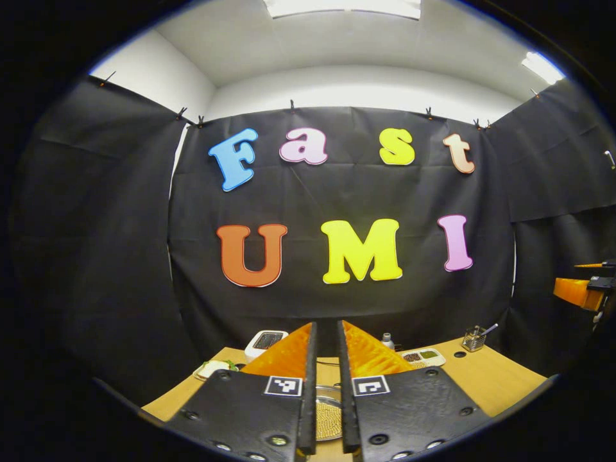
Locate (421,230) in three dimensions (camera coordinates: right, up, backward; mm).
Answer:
(489, 7, -788)

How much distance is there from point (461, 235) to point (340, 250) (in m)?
0.55

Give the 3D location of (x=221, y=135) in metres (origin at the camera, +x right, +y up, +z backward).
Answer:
(-0.475, 0.573, -0.913)

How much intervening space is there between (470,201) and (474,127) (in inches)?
22.79

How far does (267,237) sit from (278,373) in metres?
0.77

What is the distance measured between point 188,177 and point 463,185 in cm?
132.7

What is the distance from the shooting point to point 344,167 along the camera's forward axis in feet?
2.87

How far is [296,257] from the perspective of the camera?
31.97 inches

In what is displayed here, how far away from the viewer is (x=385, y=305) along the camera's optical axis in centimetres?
74.6

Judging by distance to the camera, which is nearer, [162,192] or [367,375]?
[367,375]

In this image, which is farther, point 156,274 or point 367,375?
point 156,274

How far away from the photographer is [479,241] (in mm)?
684

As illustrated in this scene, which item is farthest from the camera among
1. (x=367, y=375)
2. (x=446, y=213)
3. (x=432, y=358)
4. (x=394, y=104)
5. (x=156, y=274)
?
(x=394, y=104)

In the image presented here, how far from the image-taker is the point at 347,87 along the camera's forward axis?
41.51 inches

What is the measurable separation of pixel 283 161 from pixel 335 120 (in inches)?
14.80

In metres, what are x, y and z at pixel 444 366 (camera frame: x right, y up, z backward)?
(0.415, -0.491, -0.398)

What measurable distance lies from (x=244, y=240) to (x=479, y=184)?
3.688 ft

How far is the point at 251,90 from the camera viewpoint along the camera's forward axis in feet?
3.68

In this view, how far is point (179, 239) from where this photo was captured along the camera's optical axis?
2.630ft

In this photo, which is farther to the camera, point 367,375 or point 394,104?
point 394,104

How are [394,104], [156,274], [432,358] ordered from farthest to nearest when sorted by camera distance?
[394,104], [156,274], [432,358]

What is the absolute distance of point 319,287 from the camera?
0.79 metres

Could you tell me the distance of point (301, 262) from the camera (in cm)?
80.8
